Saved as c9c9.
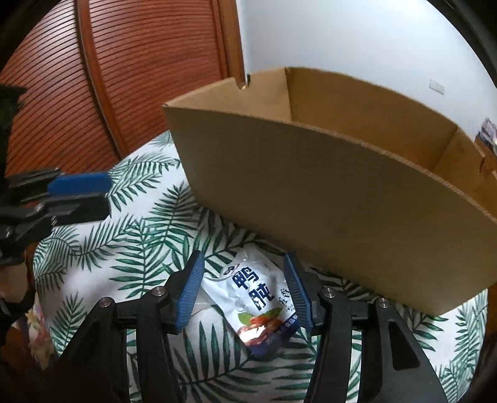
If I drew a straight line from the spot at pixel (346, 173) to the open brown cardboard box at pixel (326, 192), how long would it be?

18 mm

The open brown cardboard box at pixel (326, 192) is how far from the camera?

96 mm

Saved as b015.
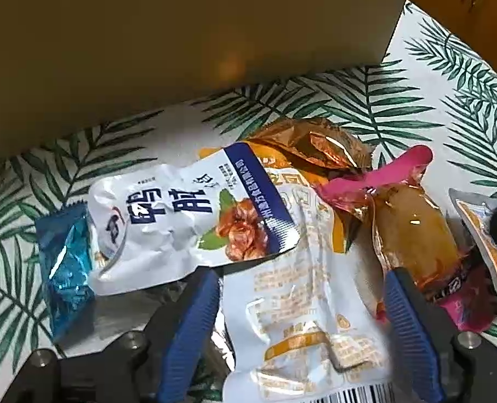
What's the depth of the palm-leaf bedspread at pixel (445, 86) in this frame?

240 mm

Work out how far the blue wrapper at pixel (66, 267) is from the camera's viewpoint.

134 mm

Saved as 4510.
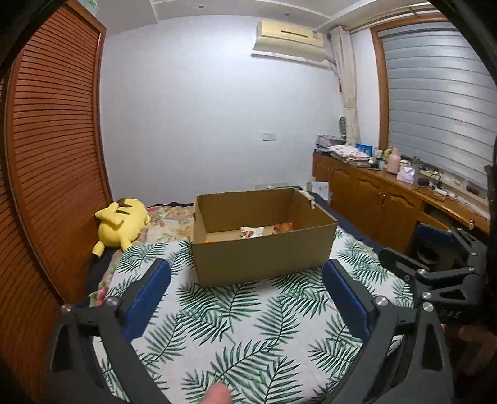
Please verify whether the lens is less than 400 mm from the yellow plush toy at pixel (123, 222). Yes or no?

no

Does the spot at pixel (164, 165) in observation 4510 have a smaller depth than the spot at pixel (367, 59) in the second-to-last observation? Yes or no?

no

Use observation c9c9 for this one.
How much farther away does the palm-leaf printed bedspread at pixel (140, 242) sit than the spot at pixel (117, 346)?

147 mm

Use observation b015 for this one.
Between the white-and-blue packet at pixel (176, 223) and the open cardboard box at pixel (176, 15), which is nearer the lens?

the white-and-blue packet

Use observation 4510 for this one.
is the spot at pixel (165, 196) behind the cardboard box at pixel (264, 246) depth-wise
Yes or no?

yes

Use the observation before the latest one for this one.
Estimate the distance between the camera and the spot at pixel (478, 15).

980 mm

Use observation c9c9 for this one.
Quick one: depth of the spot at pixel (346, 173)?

80 mm

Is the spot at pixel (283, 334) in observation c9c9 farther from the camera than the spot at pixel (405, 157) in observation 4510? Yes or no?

no

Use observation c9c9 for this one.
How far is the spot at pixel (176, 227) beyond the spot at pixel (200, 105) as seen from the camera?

38 mm

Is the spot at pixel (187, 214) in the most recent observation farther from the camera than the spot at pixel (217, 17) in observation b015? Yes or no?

yes

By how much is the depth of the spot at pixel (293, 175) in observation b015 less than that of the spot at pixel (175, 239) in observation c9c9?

34 mm

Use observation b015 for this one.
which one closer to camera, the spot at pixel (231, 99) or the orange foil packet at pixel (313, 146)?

the orange foil packet at pixel (313, 146)

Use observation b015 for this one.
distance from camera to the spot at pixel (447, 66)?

255 mm

